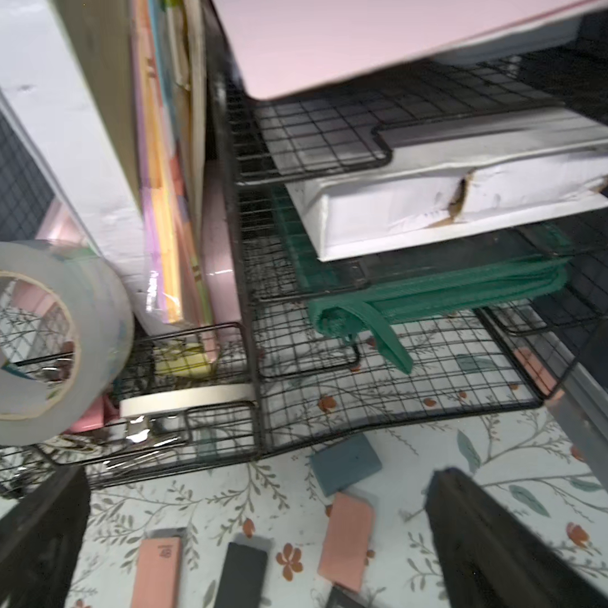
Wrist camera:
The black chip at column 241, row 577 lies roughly 17 centimeters from the fingertips.
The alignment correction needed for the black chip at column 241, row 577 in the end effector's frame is 1 centimeter left and 16 centimeters down.
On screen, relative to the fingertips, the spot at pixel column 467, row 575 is lower.
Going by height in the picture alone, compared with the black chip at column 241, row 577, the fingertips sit higher.
